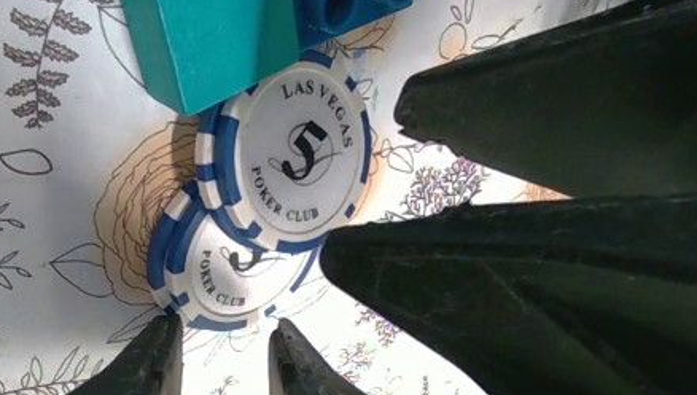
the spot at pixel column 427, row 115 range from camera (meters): 0.15
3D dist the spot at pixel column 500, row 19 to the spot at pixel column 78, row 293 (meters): 0.12
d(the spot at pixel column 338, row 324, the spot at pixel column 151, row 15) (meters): 0.11
